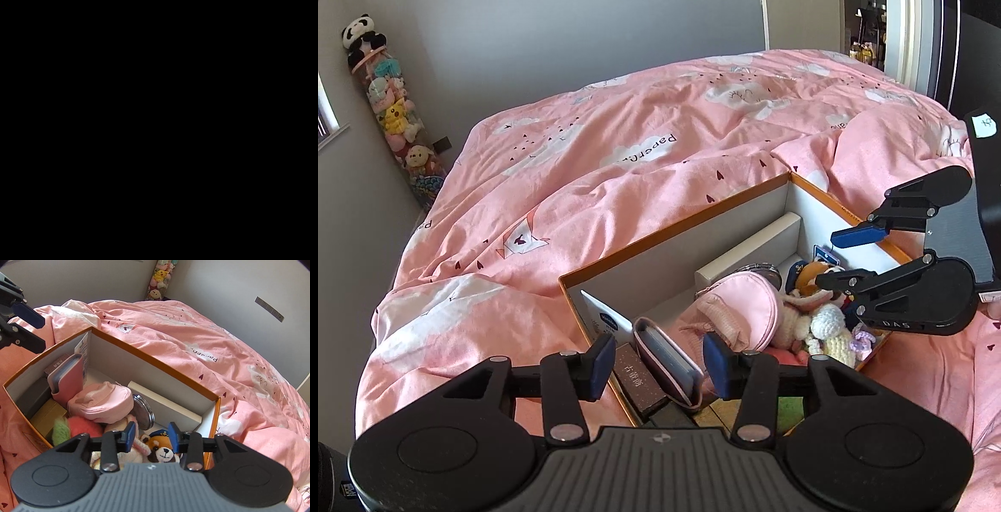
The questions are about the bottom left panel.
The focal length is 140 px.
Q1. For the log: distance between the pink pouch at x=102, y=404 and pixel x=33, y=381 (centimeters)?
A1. 13.5

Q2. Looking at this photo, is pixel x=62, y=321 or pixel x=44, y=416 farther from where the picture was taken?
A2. pixel x=62, y=321

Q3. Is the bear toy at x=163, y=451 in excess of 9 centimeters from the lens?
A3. yes

